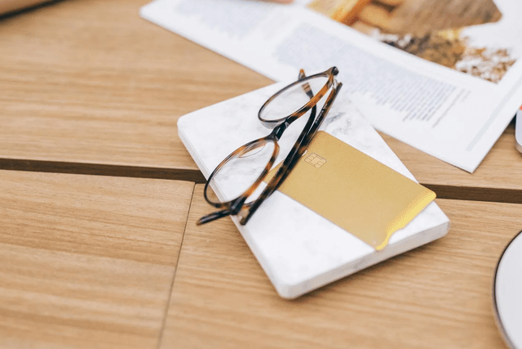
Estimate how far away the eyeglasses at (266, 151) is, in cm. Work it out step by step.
Edge pixels: (330, 67), (214, 220)
Actual span: about 15.7 cm
Span in pixels = sqrt((330 - 214)^2 + (220 - 67)^2) = 192 px
Focal length: about 600 px
Distance = focal length * actual span / span in pixels = 600 * 15.7 / 192 = 49.1 cm
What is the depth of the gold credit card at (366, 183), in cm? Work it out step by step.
Edge pixels: (301, 158), (408, 223)
Actual span: about 9.8 cm
Span in pixels = sqrt((408 - 301)^2 + (223 - 158)^2) = 125 px
Distance = focal length * actual span / span in pixels = 600 * 9.8 / 125 = 47.0 cm
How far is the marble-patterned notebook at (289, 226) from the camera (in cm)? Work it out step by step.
Edge pixels: (254, 89), (367, 267)
Actual span: about 15.8 cm
Span in pixels = sqrt((367 - 254)^2 + (267 - 89)^2) = 211 px
Distance = focal length * actual span / span in pixels = 600 * 15.8 / 211 = 44.9 cm
